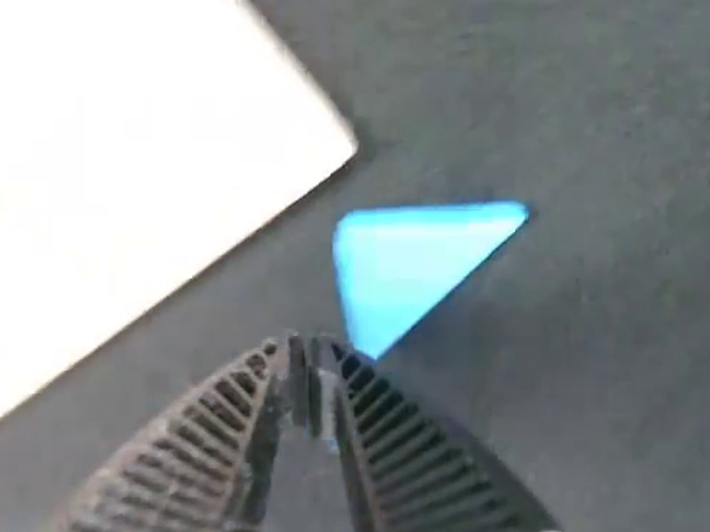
[request] In this image, which is closer: the spot at pixel (564,519) or the spot at pixel (652,123)? Return JSON.
[reply] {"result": "spot at pixel (652,123)"}
[request] Say the depth of the spot at pixel (283,348). Report lengths in m. Return JSON.
[reply] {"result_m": 0.125}
[request] How far does the spot at pixel (541,153) sit from the spot at pixel (564,519) in m? Return JSON.
[reply] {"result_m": 0.106}
